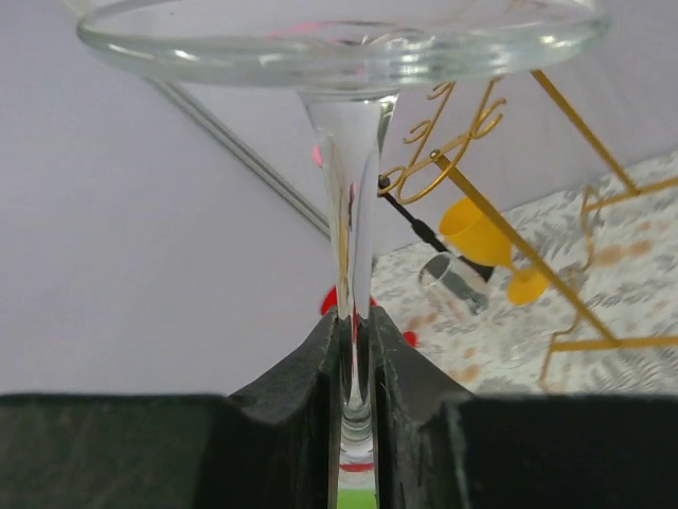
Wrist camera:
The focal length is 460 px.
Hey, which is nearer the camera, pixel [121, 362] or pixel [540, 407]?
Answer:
pixel [540, 407]
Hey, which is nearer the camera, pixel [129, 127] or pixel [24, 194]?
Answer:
pixel [24, 194]
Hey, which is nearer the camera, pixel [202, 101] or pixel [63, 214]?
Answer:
pixel [63, 214]
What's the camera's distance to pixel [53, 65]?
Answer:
0.890 meters
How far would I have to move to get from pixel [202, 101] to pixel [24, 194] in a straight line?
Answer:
0.380 meters
